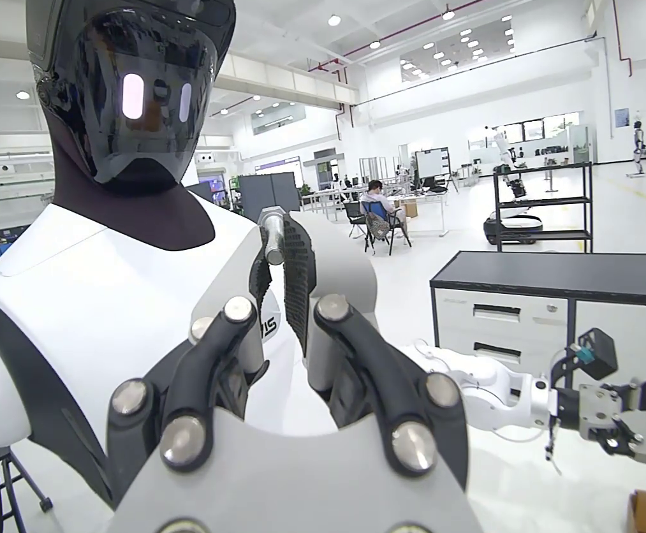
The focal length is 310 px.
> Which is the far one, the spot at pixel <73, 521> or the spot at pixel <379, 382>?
spot at pixel <73, 521>
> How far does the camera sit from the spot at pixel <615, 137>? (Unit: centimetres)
453
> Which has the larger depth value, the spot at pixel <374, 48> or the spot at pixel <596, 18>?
spot at pixel <374, 48>
